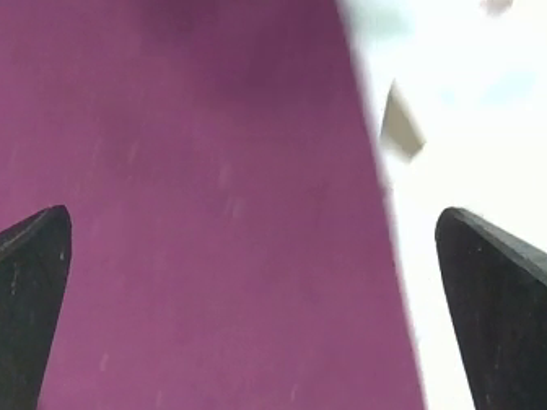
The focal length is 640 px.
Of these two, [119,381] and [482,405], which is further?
[119,381]

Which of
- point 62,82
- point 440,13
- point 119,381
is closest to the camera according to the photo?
point 440,13

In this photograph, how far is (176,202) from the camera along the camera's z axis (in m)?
0.217

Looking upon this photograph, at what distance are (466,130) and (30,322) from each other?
0.437 feet

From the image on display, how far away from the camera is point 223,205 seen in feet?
0.709

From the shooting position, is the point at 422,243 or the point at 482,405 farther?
the point at 422,243

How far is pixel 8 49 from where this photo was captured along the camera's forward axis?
0.608 feet

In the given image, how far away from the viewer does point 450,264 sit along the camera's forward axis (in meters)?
0.143

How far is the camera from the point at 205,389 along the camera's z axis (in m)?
0.278

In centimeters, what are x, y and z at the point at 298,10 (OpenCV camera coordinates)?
(0.7, -5.4, 17.3)

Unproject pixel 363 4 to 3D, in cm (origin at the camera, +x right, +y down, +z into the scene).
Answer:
(2.5, -5.5, 17.1)

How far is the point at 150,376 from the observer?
0.275m

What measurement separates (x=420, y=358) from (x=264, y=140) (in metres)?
0.115

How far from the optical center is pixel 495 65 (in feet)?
0.588

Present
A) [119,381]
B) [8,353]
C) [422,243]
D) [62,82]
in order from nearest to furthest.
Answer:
[8,353]
[62,82]
[422,243]
[119,381]

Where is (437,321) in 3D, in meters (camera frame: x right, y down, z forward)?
(0.060, 0.043, 0.243)

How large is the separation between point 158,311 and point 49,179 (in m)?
0.068

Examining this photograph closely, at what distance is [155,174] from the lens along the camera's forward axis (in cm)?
21.0

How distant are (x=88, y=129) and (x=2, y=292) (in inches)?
3.88

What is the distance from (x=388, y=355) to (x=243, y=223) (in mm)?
84

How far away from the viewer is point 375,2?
0.559 feet
